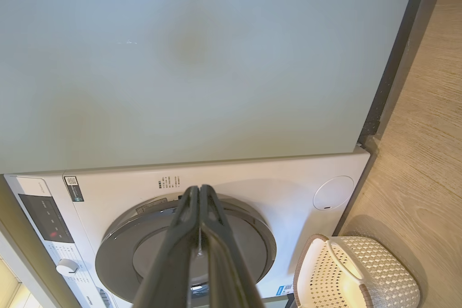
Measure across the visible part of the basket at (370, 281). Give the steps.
Physical size ~ 30.5 cm
Opposite edges: (294, 281), (415, 281)
Apparent size = 415 - 294 = 121 px
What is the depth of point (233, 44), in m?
0.35
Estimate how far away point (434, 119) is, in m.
0.39
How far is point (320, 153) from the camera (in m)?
0.48
